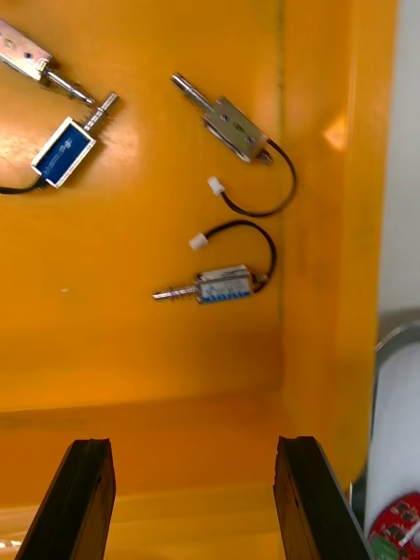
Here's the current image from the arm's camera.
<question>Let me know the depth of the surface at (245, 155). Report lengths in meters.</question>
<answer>Looks like 0.176 m.</answer>
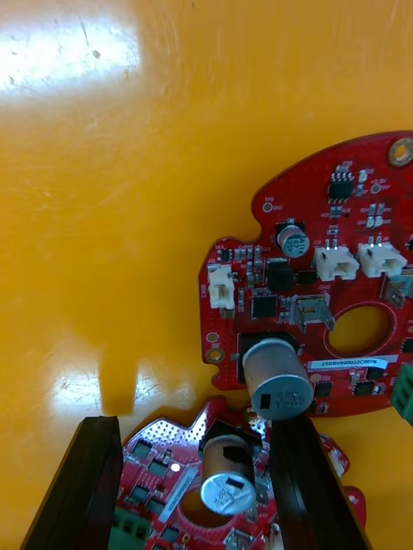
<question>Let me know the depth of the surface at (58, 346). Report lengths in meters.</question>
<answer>Looks like 0.100 m.</answer>
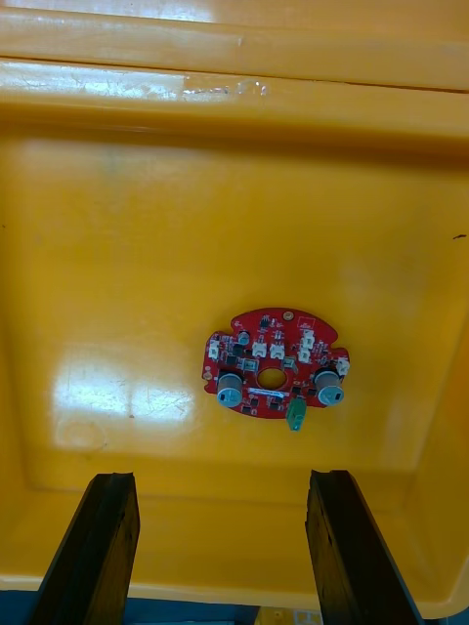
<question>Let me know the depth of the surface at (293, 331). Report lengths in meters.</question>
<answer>Looks like 0.232 m.</answer>
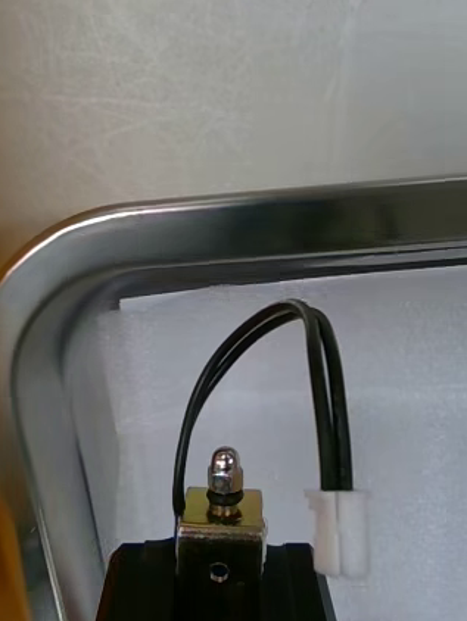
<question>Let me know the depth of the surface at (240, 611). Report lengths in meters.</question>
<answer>Looks like 0.096 m.</answer>
